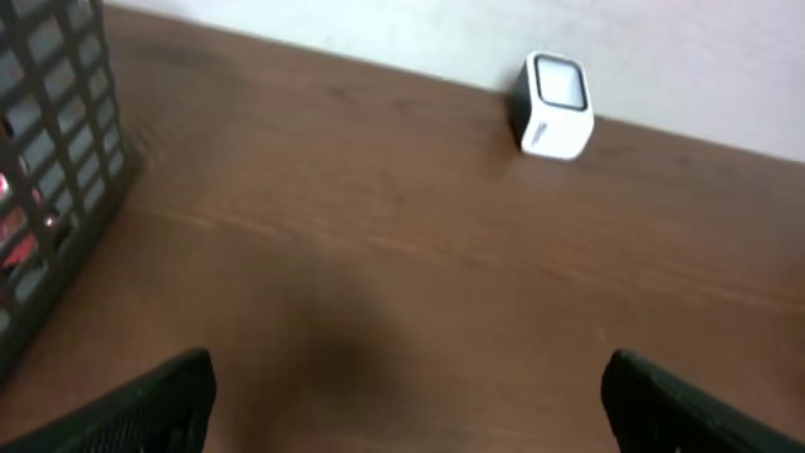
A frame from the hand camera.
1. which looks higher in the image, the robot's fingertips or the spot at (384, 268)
the spot at (384, 268)
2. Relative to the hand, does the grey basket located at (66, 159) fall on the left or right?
left
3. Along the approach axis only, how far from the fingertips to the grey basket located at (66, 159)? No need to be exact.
6 inches
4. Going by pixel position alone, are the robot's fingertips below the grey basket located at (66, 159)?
yes
